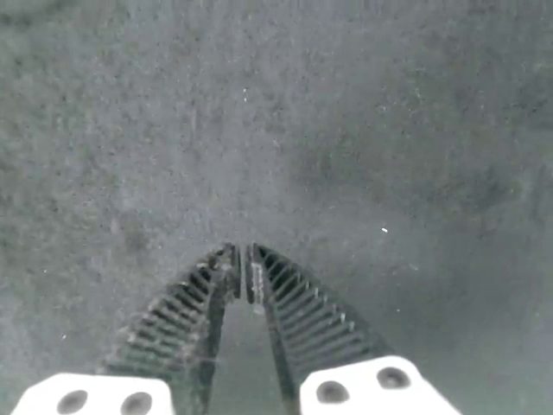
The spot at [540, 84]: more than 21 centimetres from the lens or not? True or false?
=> false
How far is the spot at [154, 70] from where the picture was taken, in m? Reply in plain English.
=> The spot at [154, 70] sits 0.140 metres from the camera.
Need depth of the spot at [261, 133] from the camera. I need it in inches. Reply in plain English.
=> In this image, the depth of the spot at [261, 133] is roughly 5.9 inches.
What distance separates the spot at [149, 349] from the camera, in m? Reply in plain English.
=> Seen from the camera, the spot at [149, 349] lies at a depth of 0.085 metres.
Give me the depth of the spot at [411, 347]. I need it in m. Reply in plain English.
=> The camera sees the spot at [411, 347] at a depth of 0.182 metres.
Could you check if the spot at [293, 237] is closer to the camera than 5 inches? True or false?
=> false
